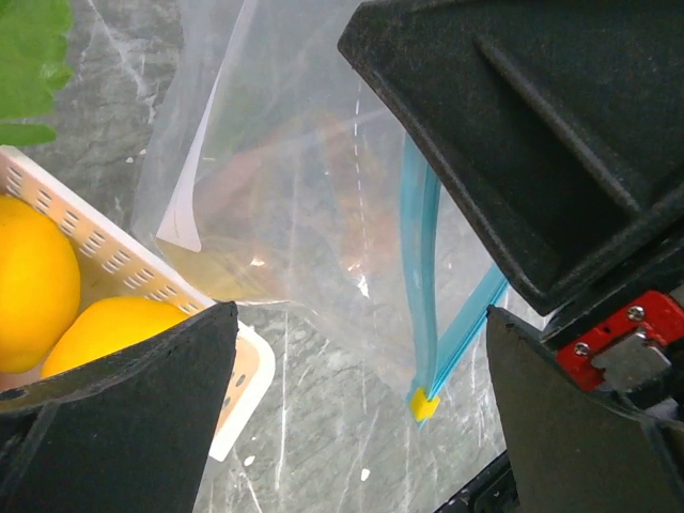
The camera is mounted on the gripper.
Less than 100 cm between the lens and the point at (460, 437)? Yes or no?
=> yes
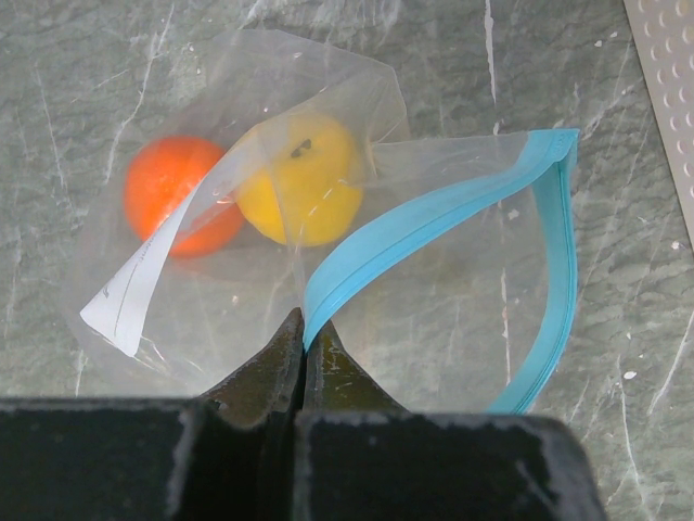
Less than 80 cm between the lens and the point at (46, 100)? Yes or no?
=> yes
